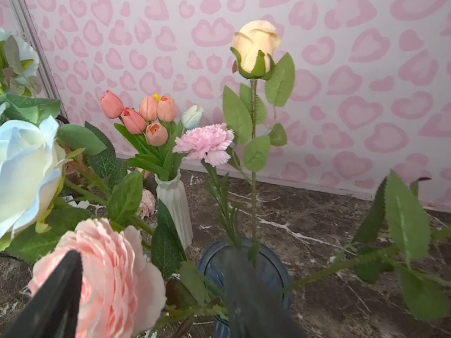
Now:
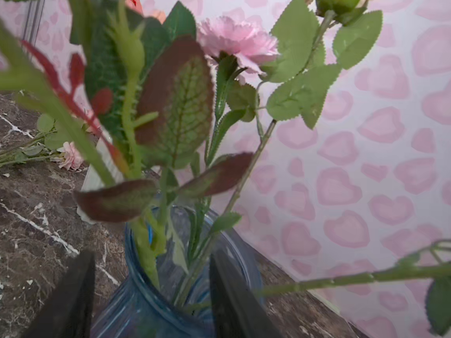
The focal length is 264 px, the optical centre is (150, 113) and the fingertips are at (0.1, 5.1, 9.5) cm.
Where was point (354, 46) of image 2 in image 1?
[281, 88]
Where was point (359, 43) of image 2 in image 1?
[284, 83]
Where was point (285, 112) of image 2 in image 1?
[255, 166]
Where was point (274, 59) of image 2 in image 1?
[233, 137]
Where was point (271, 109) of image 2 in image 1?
[249, 164]
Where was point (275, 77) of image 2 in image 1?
[240, 139]
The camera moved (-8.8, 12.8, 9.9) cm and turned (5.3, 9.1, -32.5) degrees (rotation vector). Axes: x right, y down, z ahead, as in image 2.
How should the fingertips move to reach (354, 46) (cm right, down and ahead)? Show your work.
In image 1: (281, 88)
Lens distortion: small
Without the rotation = (281, 88) rotated by (-5.3, -9.1, 32.5) degrees = (222, 171)
Parallax in x = 222 - 354 = -132 px
Pixels from centre = 222 - 150 = 72 px
Depth = (focal length · move right - pixels from centre · move ahead) / parallax = (264 · (-8.8) - 72 · 9.9) / (-132) = (-2323.2 - 712.8) / (-132) = -3036 / (-132) = 23.0 cm
Right of the camera ≈ 17.8 cm
Down from the camera ≈ -5.4 cm
From the fingertips = (right, down, depth) - fingertips = (17.8, -5.4, 23.0) - (0.1, 5.1, 9.5) = (17.7, -10.5, 13.5) cm
Between the fingers? no
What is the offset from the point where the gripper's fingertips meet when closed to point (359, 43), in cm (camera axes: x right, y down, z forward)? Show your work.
In image 1: (284, 83)
Lens distortion: small
Without the rotation = (284, 83) rotated by (-5.3, -9.1, 32.5) degrees = (226, 168)
Parallax in x = 226 - 359 = -133 px
Pixels from centre = 226 - 150 = 76 px
Depth = (focal length · move right - pixels from centre · move ahead) / parallax = (264 · (-8.8) - 76 · 9.9) / (-133) = (-2323.2 - 752.4) / (-133) = -3075.6 / (-133) = 23.1 cm
Right of the camera ≈ 18.4 cm
Down from the camera ≈ -5.7 cm
From the fingertips = (right, down, depth) - fingertips = (18.4, -5.7, 23.1) - (0.1, 5.1, 9.5) = (18.3, -10.8, 13.6) cm
Between the fingers? no
